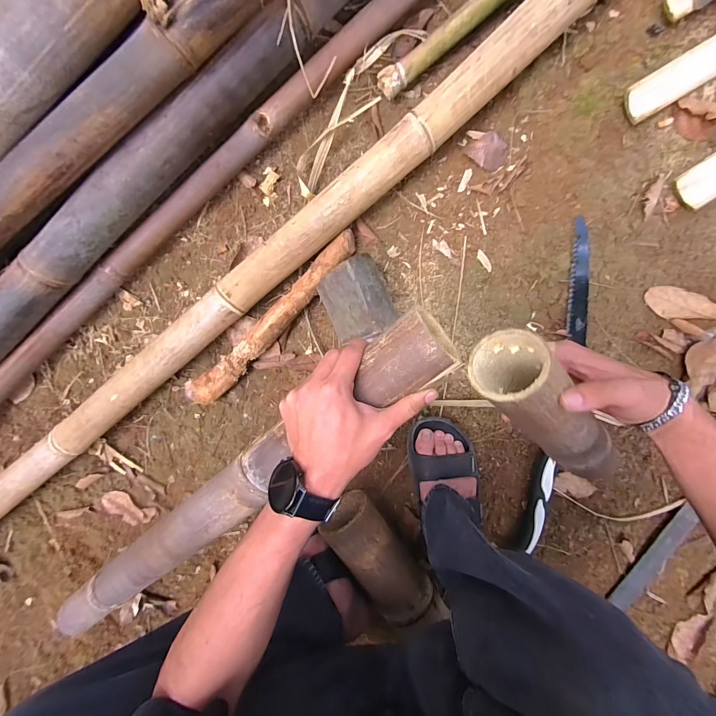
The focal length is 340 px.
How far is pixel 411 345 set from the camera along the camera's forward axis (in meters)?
0.287

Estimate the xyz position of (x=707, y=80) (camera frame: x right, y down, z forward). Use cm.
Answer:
(51.1, -40.6, 50.2)

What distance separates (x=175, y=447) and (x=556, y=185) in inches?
31.84

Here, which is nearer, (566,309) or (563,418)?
(563,418)

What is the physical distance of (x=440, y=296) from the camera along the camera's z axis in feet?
1.898

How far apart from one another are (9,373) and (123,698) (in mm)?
608

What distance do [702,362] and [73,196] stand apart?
3.340 feet

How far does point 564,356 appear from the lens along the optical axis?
308 mm

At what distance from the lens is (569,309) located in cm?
56.3

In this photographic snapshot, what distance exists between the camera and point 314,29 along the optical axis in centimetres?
47.9

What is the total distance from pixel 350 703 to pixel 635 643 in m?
0.351

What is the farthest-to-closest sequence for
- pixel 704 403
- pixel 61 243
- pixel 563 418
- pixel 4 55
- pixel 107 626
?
1. pixel 107 626
2. pixel 704 403
3. pixel 61 243
4. pixel 4 55
5. pixel 563 418

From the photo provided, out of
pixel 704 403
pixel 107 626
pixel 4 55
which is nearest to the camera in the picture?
pixel 4 55

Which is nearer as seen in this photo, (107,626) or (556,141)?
(556,141)

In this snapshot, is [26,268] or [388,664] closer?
[388,664]

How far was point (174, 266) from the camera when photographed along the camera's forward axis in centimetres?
61.5

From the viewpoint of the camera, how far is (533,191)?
21.91 inches

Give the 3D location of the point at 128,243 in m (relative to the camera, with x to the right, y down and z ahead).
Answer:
(-0.379, -0.189, 0.566)

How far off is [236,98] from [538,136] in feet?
1.504

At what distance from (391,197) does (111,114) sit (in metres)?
0.396

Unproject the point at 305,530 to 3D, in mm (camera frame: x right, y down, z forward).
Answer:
(-45, 150, 298)

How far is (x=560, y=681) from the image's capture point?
19.3 centimetres

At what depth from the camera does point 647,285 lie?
56.4cm
